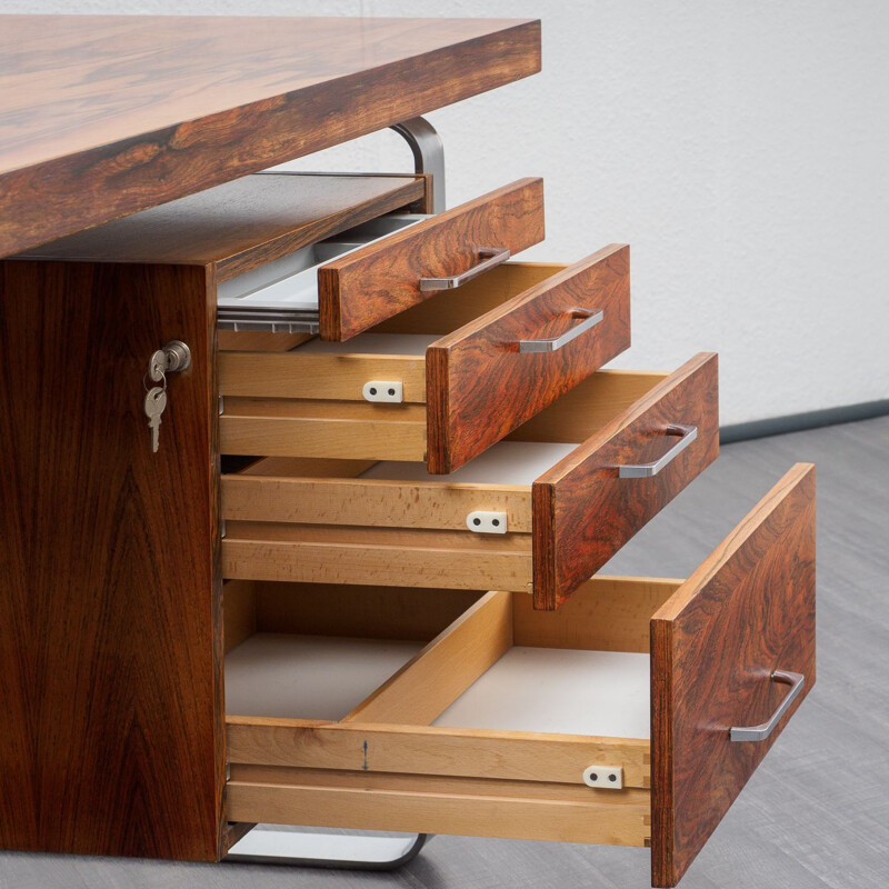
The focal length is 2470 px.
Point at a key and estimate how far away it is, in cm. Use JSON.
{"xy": [155, 413], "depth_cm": 174.4}
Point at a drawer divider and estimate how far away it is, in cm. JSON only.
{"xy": [442, 666], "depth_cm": 206.6}
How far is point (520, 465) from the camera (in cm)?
218.5
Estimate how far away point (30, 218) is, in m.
1.434
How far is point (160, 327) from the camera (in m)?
1.746
